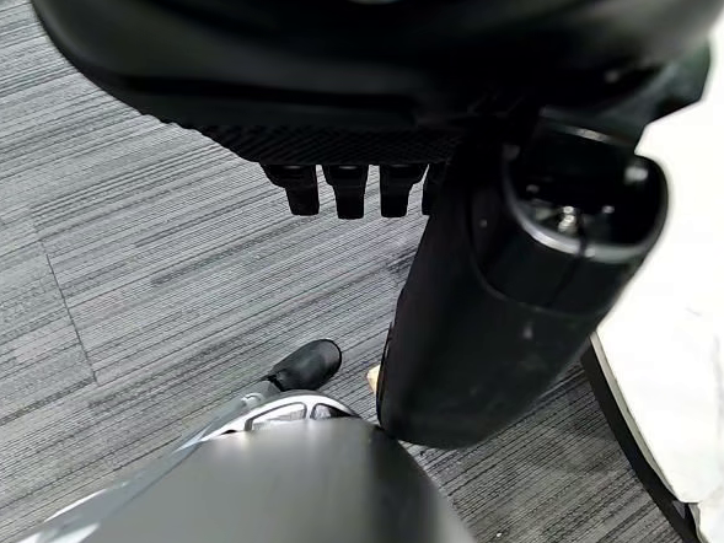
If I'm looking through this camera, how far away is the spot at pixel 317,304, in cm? I'd estimate 63.3 cm.
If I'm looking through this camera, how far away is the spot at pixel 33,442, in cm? I'd estimate 55.1 cm.
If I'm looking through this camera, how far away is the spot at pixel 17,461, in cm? I'd estimate 54.3 cm.
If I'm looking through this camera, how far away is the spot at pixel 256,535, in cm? I'd estimate 7.5 cm.
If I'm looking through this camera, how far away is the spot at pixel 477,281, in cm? I'd estimate 5.6 cm.
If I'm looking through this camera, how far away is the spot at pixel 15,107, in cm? I'd estimate 67.7 cm.
